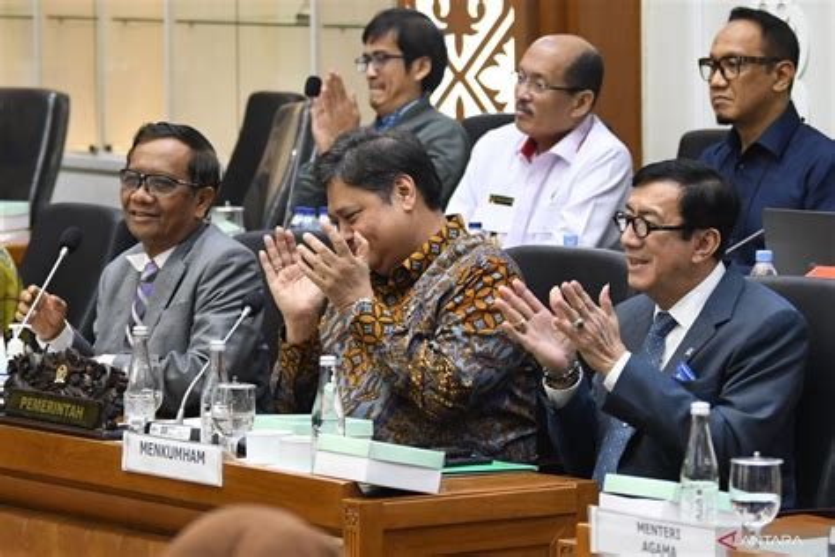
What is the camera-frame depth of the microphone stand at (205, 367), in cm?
657.4
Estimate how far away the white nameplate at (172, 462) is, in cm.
577.4
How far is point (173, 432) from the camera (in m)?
5.85
